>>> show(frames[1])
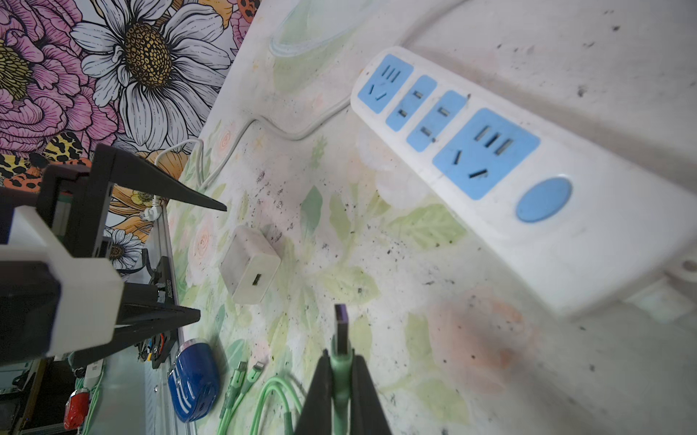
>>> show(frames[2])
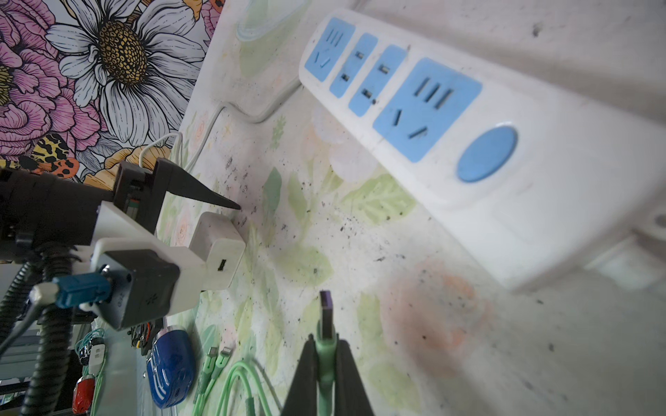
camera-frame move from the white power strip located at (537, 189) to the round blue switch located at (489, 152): 8mm left, 13mm up and 10mm forward
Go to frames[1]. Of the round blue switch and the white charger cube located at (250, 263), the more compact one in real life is the round blue switch.
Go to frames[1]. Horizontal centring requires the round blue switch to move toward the left.
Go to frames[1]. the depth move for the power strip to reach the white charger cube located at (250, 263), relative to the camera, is farther
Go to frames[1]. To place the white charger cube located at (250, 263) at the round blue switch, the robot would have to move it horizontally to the right in the image.
